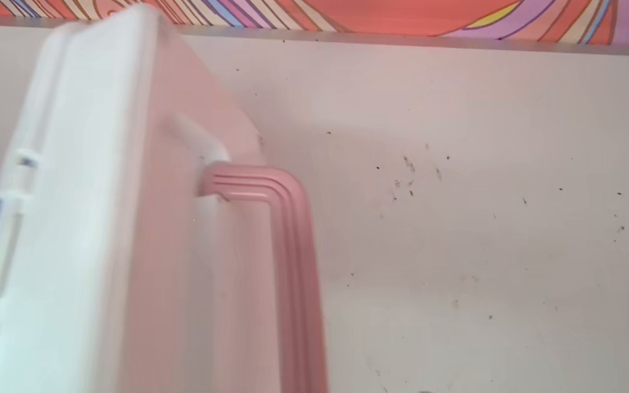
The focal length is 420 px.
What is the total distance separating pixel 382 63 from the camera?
49.1cm

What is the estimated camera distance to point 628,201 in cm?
43.1

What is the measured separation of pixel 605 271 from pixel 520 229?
0.065m

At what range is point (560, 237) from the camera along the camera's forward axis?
40.7cm

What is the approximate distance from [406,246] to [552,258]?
11.8cm

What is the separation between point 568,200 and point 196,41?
16.26 inches

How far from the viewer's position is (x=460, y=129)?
0.454m

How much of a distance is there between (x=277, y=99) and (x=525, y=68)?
27.0 centimetres

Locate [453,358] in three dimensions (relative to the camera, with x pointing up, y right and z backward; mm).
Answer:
(-115, 99, -348)

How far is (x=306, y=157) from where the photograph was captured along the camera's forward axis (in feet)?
1.385

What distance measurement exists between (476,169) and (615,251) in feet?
0.388

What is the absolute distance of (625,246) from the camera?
409 millimetres

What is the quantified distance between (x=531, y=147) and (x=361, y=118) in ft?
0.527

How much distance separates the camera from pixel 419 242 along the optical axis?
0.391 meters

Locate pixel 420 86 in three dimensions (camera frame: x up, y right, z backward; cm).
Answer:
(11.3, 10.7, -47.7)

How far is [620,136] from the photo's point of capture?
466mm

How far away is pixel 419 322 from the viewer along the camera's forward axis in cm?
35.8

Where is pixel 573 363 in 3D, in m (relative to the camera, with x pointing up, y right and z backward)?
(-0.114, 0.184, -0.358)
